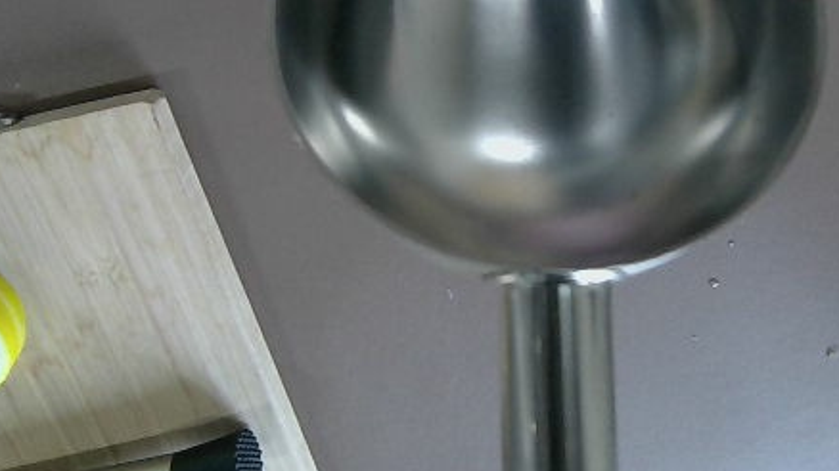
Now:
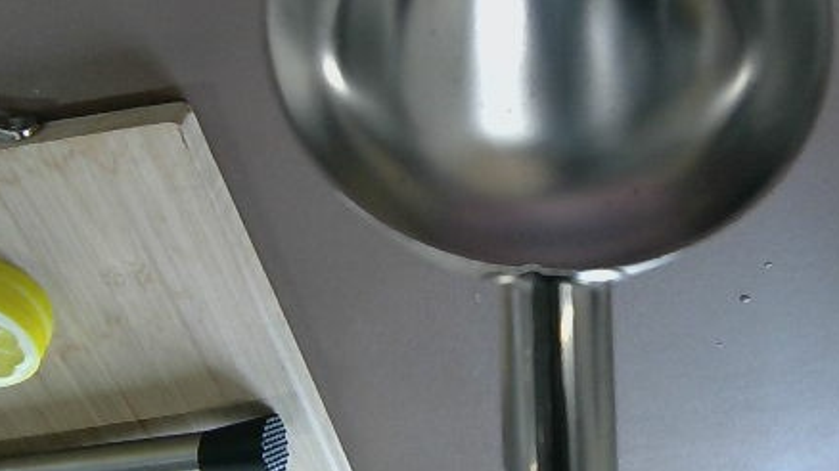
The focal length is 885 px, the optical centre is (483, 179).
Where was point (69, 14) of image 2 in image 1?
[51, 4]
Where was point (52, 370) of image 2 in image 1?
[23, 388]
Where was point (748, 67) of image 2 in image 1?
moved
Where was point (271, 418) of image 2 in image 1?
[245, 433]
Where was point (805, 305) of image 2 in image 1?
[775, 288]
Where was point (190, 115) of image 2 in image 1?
[162, 100]
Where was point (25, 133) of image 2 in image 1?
[5, 123]
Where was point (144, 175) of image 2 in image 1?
[118, 161]
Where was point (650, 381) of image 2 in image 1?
[630, 384]
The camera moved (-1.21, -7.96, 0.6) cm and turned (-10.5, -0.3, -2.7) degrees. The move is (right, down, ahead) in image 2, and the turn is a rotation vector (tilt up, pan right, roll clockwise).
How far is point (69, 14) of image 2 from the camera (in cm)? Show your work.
Match in image 1: (51, 4)
Lens distortion: small
With the camera's turn undone = (51, 4) rotated by (10.5, 0.3, 2.7) degrees = (45, -194)
Parallax in y = -194 - 14 = -208 px
Pixels from centre = -194 - 179 = -373 px
Depth = (focal length · move down - pixels from centre · move ahead) / parallax = (885 · (-7.96) - (-373) · 0.6) / (-208) = (-7044.6 - (-223.8)) / (-208) = -6820.8 / (-208) = 32.8 cm
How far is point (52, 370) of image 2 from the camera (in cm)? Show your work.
Match in image 1: (23, 388)
Lens distortion: small
With the camera's turn undone = (23, 388) rotated by (10.5, 0.3, 2.7) degrees = (34, 201)
Parallax in y = 201 - 370 = -169 px
Pixels from centre = 201 - 179 = 22 px
Depth = (focal length · move down - pixels from centre · move ahead) / parallax = (885 · (-7.96) - 22 · 0.6) / (-169) = (-7044.6 - 13.2) / (-169) = -7057.8 / (-169) = 41.8 cm
